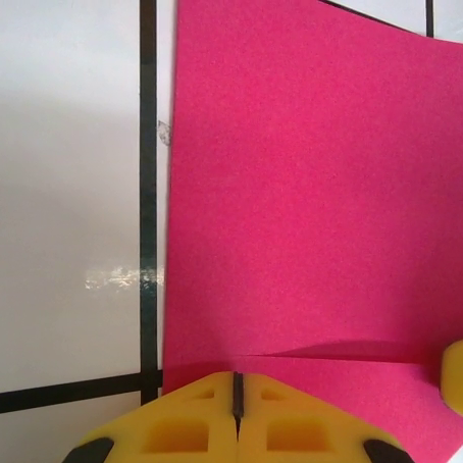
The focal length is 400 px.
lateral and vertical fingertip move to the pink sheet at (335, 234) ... Right by 0.027m, up by 0.025m
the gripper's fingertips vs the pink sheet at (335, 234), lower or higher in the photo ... Lower
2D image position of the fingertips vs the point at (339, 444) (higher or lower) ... Higher
